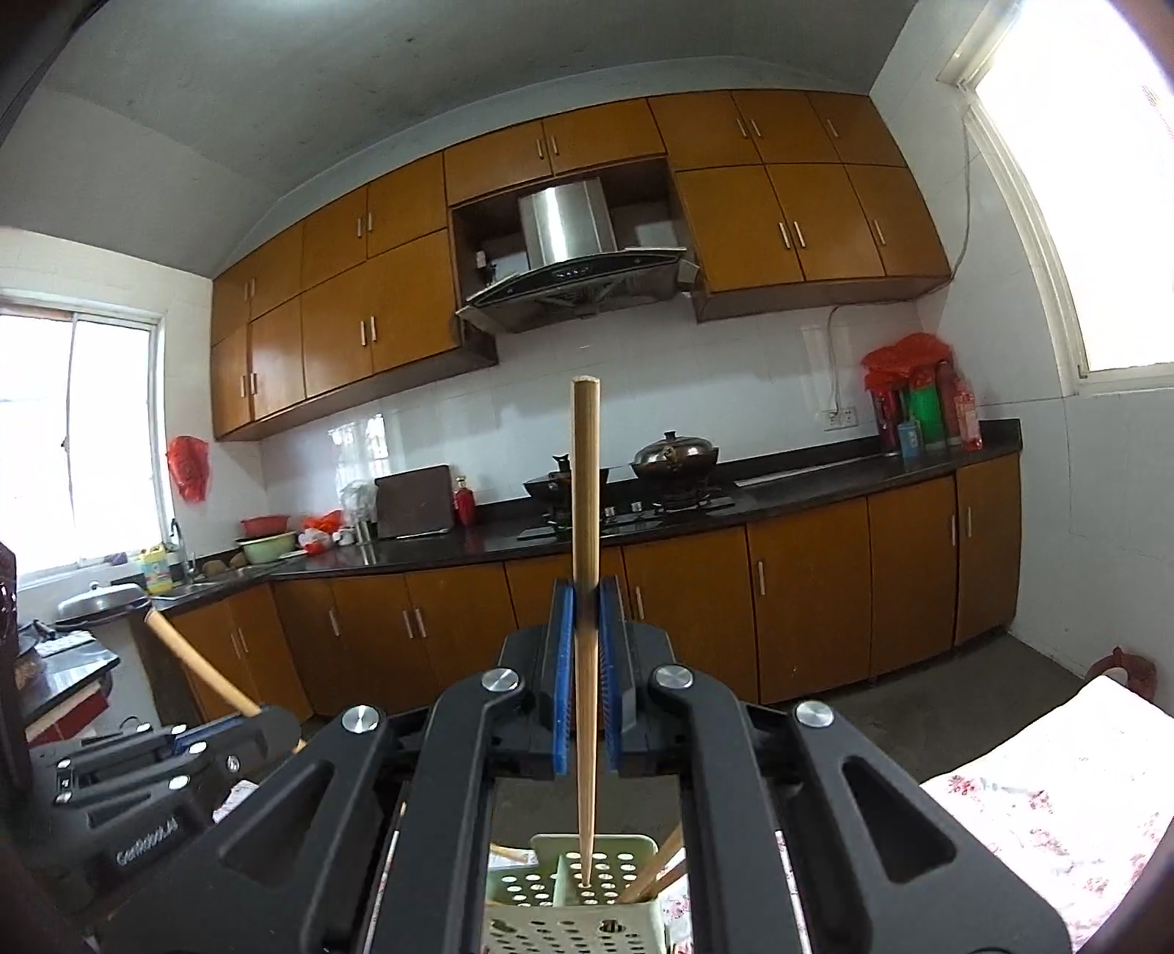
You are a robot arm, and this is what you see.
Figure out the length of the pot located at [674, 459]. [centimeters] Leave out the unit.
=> 29.1
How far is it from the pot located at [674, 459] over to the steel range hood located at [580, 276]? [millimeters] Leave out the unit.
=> 706
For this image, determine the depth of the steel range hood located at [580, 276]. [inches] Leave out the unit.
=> 57.3
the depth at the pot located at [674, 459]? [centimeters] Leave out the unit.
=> 149.9
